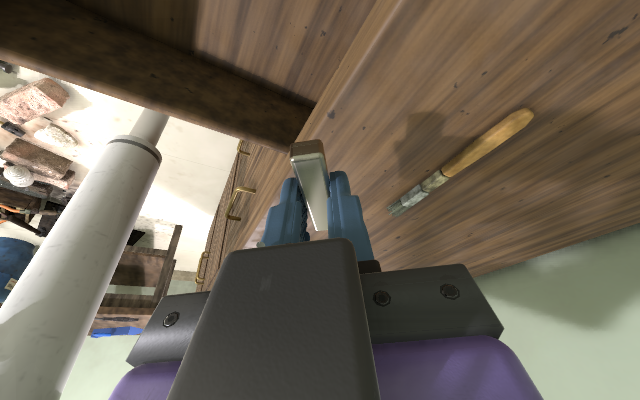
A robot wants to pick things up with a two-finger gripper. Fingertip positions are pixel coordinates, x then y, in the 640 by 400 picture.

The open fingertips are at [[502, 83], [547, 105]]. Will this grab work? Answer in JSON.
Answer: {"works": false, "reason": "slips"}

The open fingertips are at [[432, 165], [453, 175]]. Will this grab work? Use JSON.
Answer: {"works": true}

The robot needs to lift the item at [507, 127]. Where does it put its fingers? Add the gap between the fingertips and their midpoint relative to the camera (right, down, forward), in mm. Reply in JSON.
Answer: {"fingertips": [[418, 169], [457, 178]], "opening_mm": 56, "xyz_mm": [130, -28, 264]}

